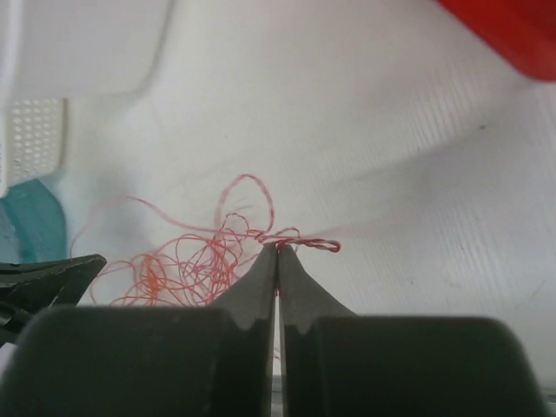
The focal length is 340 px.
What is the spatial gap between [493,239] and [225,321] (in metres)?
0.239

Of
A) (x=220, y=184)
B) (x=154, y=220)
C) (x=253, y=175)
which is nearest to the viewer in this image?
(x=253, y=175)

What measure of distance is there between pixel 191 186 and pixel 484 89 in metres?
0.283

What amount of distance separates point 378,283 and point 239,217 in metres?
0.150

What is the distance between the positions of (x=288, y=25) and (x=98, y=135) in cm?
31.3

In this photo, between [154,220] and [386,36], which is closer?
[386,36]

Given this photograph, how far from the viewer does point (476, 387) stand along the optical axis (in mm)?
29

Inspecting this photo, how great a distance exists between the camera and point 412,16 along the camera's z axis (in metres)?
0.218

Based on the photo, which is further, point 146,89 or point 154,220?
point 154,220

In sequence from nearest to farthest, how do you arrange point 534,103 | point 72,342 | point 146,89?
point 72,342 < point 534,103 < point 146,89

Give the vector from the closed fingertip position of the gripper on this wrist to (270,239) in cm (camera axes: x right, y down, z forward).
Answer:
(-0.8, 1.2, 18.1)

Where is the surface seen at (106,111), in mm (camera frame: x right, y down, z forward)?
(-220, -123, 424)

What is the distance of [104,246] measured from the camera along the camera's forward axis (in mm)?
516

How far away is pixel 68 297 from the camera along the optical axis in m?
0.349

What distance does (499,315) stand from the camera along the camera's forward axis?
23.6 centimetres

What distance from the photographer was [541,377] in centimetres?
23.1

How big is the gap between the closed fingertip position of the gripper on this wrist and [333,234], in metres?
0.149

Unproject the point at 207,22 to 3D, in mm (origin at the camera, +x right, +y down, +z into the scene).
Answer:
(-66, -169, 304)

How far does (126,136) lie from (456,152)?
36.5cm

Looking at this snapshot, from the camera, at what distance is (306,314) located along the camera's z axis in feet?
0.242

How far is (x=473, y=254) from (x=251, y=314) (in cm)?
21.4

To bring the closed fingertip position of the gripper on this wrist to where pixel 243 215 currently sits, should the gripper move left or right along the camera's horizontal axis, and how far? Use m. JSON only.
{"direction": "left", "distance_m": 0.035}

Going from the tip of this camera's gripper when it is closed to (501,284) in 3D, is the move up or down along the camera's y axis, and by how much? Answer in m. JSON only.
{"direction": "down", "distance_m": 0.034}

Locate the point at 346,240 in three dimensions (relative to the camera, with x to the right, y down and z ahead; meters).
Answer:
(0.056, 0.026, 0.285)

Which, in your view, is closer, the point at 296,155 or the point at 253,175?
the point at 296,155

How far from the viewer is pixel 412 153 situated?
0.238 m

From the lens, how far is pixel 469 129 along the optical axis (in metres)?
0.216
